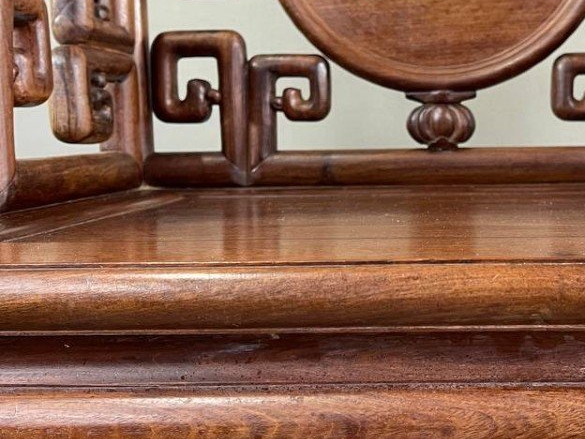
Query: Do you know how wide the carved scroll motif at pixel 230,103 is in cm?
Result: around 15.6 centimeters
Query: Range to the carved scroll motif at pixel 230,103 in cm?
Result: around 111.4 centimeters
